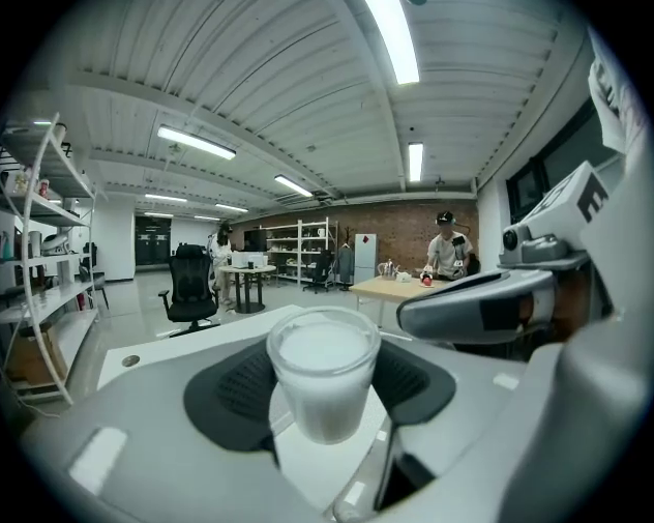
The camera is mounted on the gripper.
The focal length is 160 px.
Q: How much distance separates the camera from the spot at pixel x=355, y=291? Roughly is fine. Say it as you would aloud.
A: Ninety-five centimetres
Q: Camera-to-spot at pixel x=301, y=234 range? Roughly is fine. Say it as you would aloud.
A: Three hundred sixty centimetres
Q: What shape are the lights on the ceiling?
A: They are long, narrow rectangles.
Q: How far apart, point to point, are the spot at pixel x=317, y=240 and the spot at pixel x=309, y=380? Roughly is fine. Say it as you would aloud.
A: Three hundred fifty-five centimetres
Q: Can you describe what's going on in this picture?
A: A robot gripper holds a clear container with white contents in a large, bright workshop-like room with shelves, an office chair, tables and people in the background.
Q: 4.1 centimetres — is the point at x=322, y=376 closer than that to the camera?
A: No
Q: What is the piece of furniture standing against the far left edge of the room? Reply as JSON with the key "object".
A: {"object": "metal shelving unit"}
